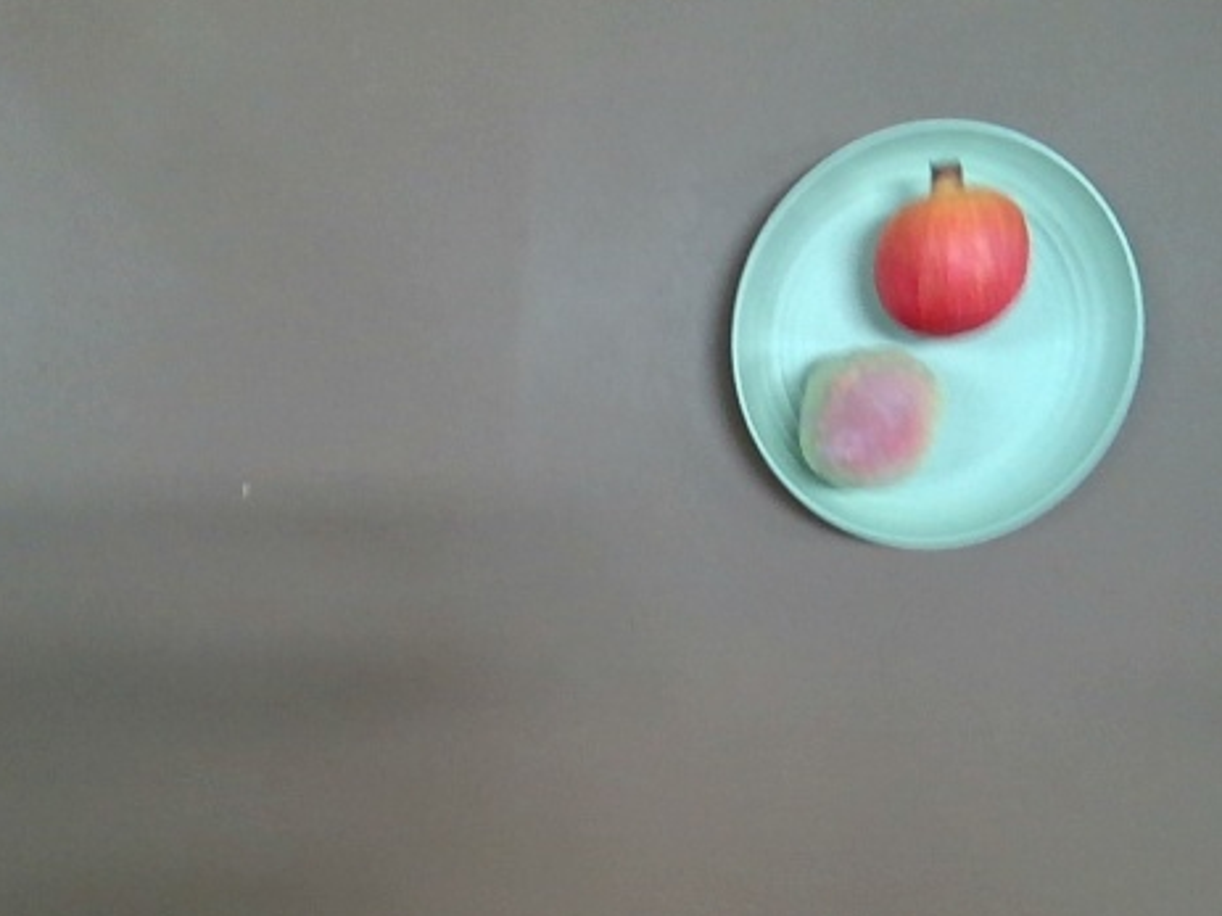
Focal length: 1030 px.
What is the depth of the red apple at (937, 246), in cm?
51.1
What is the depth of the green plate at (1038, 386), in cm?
55.5
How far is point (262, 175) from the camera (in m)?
0.551
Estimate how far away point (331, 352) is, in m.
0.567
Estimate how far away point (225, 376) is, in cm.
56.9
